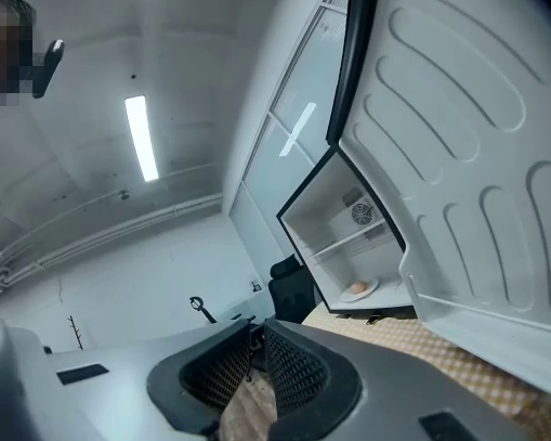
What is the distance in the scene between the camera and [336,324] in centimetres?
51.4

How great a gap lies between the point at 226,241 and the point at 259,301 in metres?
1.343

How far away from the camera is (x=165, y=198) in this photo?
9.786 ft

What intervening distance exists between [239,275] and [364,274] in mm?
2618

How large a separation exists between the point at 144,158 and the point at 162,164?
47.44 inches

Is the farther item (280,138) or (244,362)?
(280,138)

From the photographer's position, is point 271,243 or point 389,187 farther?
point 271,243

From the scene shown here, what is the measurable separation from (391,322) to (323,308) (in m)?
0.416

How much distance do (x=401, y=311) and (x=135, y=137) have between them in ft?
7.692

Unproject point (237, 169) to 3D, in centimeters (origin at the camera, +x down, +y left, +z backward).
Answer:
(-78.2, 56.3, -241.4)

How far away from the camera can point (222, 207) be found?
3379 mm

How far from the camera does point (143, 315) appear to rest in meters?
2.012

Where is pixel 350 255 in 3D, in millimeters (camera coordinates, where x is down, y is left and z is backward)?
(146, -330, -685)

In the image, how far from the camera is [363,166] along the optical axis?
0.280m

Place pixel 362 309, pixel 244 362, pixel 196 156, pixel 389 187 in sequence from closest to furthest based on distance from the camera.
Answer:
pixel 244 362
pixel 389 187
pixel 362 309
pixel 196 156

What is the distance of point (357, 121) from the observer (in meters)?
0.243

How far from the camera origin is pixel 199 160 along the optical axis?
3094 mm

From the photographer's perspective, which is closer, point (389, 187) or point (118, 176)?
point (389, 187)

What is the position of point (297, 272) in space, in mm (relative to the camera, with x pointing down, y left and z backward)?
(474, -205, -1452)

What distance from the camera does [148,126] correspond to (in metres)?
1.331

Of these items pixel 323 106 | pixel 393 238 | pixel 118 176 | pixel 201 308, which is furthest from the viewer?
pixel 118 176

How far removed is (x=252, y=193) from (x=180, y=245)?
1.780 m

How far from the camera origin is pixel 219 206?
3.385 m
